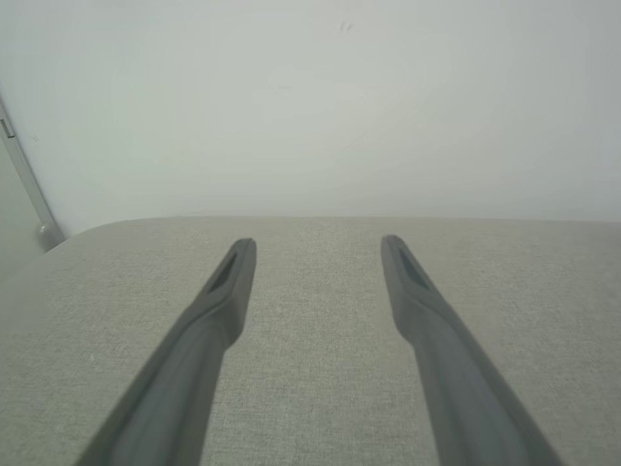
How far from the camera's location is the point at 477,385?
5.8cm

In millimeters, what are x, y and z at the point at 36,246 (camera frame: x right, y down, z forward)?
(-618, 31, 733)

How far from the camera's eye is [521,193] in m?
0.587

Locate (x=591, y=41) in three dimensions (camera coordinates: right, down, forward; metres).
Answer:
(0.458, -0.312, 0.450)

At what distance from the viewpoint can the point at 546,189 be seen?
1.891 ft

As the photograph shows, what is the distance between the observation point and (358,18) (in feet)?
1.594

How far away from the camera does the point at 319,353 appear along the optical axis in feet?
0.797

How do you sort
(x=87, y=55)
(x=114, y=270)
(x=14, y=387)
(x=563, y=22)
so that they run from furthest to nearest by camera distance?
(x=87, y=55)
(x=563, y=22)
(x=114, y=270)
(x=14, y=387)

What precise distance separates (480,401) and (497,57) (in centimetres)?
60.3

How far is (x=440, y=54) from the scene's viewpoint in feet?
1.617

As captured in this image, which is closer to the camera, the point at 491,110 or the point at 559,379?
the point at 559,379

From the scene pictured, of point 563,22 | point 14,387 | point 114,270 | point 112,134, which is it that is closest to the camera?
point 14,387

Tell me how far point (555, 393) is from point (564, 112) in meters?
0.529

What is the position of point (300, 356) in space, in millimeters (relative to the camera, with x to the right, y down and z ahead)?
(-7, 93, 242)

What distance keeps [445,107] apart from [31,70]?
0.778 m

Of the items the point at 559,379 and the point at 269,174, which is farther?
the point at 269,174

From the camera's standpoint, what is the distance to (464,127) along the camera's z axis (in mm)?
544

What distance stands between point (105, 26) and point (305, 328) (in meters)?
0.628

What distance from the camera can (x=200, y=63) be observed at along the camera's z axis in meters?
0.553

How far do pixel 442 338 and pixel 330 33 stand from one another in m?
0.559

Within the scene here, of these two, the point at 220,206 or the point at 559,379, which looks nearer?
the point at 559,379

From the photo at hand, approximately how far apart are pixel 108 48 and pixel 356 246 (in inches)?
22.48

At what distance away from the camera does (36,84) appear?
610 millimetres
